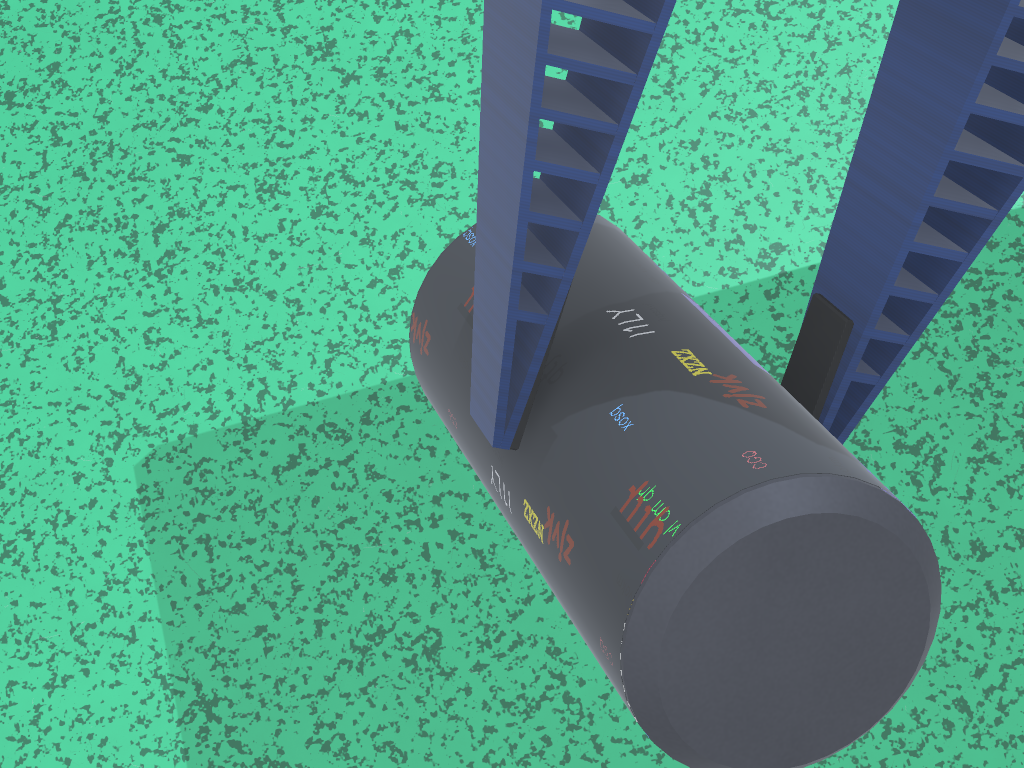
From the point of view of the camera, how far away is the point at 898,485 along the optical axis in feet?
4.829

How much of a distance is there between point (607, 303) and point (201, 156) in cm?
134.2

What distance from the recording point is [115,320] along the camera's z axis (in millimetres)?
1608

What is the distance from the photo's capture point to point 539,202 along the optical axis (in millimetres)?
337

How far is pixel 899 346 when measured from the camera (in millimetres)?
365

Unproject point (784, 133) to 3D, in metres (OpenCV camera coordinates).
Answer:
(0.214, -0.197, 1.615)

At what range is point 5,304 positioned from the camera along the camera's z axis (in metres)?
1.626

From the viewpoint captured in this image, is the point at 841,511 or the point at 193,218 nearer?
the point at 841,511

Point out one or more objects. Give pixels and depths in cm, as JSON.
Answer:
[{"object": "can", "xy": [693, 518], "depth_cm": 30.2}]

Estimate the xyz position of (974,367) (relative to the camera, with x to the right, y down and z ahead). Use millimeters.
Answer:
(340, -12, 1506)

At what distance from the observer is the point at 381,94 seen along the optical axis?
1675 millimetres

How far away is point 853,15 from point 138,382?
0.641 m

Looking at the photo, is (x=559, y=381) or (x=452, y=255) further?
(x=452, y=255)

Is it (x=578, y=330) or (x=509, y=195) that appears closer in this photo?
(x=509, y=195)

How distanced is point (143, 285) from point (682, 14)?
488 mm

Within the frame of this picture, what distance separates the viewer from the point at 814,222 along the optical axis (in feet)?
5.171

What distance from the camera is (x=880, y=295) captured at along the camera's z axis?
35.7 cm

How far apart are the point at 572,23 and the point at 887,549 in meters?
1.414
